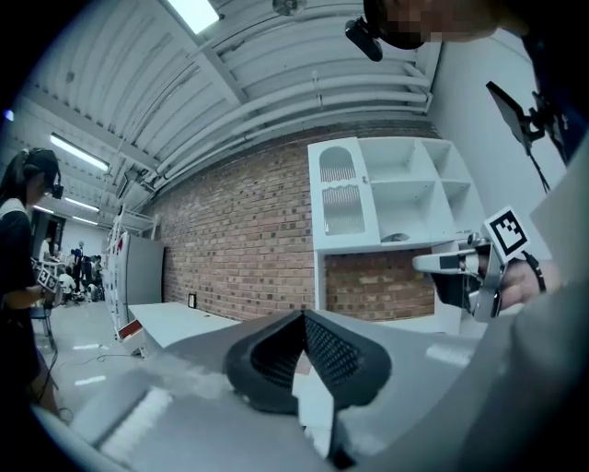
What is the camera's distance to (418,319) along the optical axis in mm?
611

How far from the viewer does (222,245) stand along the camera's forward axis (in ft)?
3.897

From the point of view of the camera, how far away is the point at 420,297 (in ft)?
2.231

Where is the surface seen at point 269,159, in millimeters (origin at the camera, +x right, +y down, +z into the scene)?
(-288, -789, 1233)

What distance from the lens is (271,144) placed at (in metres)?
1.281

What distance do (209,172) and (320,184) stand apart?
5.383 feet

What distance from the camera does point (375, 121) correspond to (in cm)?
98.1

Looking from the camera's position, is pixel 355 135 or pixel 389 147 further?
pixel 355 135

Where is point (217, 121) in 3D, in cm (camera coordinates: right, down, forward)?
(-79.0, -115.4, 99.5)

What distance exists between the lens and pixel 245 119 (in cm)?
110.4

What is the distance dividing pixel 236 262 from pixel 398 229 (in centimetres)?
121.4

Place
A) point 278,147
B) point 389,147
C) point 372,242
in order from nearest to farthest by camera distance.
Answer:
point 372,242
point 389,147
point 278,147

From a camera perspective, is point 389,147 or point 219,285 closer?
point 389,147

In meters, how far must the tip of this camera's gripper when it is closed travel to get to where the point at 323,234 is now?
0.529

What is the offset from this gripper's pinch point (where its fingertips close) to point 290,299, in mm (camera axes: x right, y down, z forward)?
(-65, 363, 811)

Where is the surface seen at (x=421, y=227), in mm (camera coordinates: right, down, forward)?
(752, -75, 688)

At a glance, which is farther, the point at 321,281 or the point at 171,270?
the point at 171,270

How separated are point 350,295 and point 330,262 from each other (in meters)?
0.248

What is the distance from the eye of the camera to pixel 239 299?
1030 millimetres

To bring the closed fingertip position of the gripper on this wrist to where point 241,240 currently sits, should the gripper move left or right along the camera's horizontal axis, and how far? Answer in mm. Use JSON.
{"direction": "left", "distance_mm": 493}

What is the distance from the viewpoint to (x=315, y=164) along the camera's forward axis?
705 mm

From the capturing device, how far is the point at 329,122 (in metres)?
1.101

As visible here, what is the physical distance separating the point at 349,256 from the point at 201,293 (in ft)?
4.602

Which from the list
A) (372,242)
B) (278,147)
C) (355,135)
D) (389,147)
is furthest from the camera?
(278,147)

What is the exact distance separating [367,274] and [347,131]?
4.030 feet

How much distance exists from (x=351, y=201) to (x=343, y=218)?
0.314ft

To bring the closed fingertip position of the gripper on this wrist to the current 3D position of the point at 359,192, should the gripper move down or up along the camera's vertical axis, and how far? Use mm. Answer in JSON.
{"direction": "up", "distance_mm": 277}
